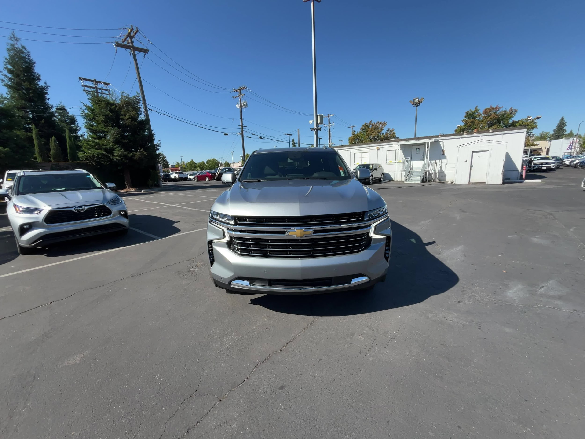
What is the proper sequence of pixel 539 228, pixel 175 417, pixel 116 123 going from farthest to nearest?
pixel 116 123 → pixel 539 228 → pixel 175 417

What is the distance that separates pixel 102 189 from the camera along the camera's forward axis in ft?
19.5

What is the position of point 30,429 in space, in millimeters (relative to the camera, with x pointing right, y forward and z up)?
(-1663, 1608, -1334)

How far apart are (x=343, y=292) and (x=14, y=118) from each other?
2065 cm

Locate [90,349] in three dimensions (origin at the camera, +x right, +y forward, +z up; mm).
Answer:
(-1859, 2334, -1198)

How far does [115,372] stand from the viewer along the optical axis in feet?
6.78

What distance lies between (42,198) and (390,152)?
934 inches

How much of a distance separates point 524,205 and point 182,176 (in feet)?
134

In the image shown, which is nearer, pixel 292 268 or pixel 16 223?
pixel 292 268

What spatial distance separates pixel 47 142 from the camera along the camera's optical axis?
33.3 m

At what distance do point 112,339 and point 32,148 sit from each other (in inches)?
765

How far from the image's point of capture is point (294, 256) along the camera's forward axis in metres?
2.42

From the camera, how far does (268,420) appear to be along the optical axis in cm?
166

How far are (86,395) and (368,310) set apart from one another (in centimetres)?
255

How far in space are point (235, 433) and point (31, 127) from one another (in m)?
44.9

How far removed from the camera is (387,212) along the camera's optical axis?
284cm

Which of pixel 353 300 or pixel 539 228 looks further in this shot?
pixel 539 228

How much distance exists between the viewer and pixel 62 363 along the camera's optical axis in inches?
85.8

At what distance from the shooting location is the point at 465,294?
3.13 m

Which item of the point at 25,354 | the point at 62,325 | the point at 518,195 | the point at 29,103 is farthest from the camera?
the point at 29,103

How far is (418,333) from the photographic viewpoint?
2430mm

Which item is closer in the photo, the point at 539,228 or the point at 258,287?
the point at 258,287

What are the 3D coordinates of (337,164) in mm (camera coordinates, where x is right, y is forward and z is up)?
(705, 3988, 869)
